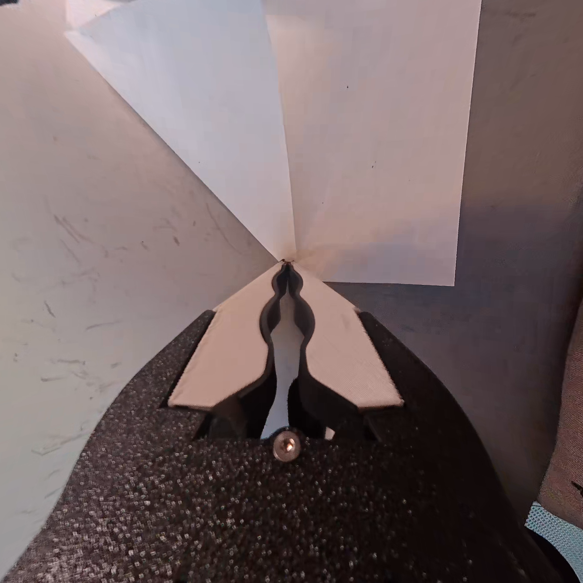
Find the distance between the spot at <245, 168> and the camera. In millimetres, please.
=> The spot at <245, 168> sits about 147mm away.
Tell me if the spot at <390, 52> is nearer to the camera than 200mm.
=> Yes
What's the camera's distance to the spot at <312, 34>? In millimetres, please.
=> Approximately 134mm.
Estimate the camera's range to the spot at <483, 298>. In millimetres, please.
=> It's about 150mm away.
Can you measure the spot at <312, 34> to the spot at <50, 200>? In millimetres, please.
=> That's roughly 187mm.
What's the depth to the spot at <50, 200>? In millimetres, please.
=> I'd say 157mm.
Along the viewing direction, how far away is the spot at <444, 235>? In millimetres, please.
=> The spot at <444, 235> sits about 146mm away.
